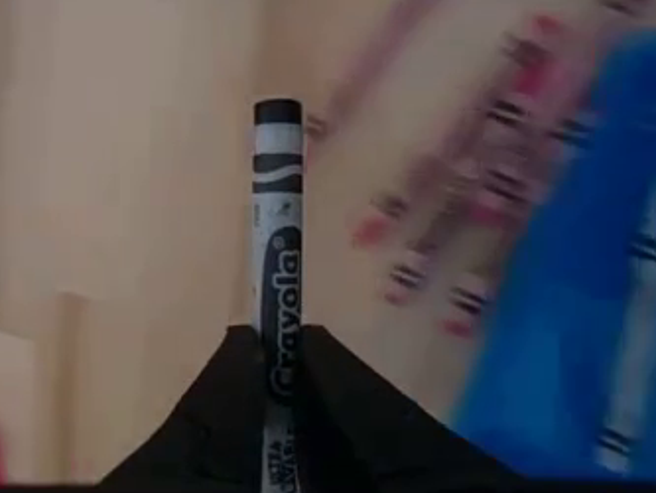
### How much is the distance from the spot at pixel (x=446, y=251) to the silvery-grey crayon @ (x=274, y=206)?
Roughly 13.3cm in a straight line.

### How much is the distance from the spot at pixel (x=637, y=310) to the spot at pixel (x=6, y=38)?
Roughly 25.4cm in a straight line.

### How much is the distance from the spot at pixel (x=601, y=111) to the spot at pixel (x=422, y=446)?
Roughly 16.5cm in a straight line.

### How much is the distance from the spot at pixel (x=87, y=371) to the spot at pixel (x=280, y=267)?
Roughly 19.9cm in a straight line.

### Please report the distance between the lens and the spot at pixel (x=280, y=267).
It's 10.0cm away.

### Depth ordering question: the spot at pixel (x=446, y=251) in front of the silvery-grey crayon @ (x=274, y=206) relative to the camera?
No.

